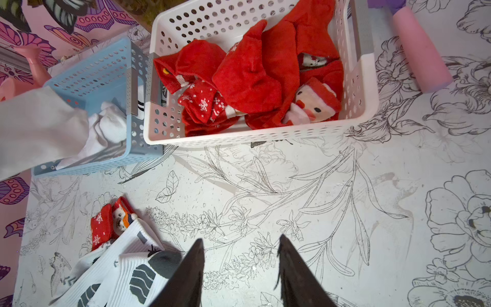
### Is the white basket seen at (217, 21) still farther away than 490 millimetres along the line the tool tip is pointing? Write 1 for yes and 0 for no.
0

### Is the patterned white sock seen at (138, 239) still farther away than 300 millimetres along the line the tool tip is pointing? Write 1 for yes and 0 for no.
0

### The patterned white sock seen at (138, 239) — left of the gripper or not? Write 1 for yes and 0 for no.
1

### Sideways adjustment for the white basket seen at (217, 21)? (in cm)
Left by 4.3 centimetres

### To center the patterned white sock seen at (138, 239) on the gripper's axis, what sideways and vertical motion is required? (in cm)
Left by 19.2 centimetres, then down by 19.5 centimetres

